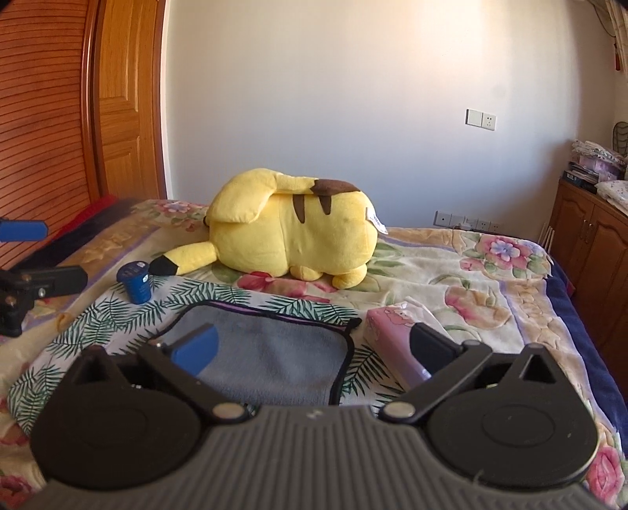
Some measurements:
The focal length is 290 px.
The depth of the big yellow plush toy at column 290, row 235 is 61.3 centimeters.
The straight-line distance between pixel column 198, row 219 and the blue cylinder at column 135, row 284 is 45.9 centimeters.
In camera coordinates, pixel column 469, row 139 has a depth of 129.0 centimeters.
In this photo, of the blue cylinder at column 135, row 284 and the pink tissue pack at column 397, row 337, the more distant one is the blue cylinder.
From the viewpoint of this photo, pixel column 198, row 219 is 89.0 centimeters away.
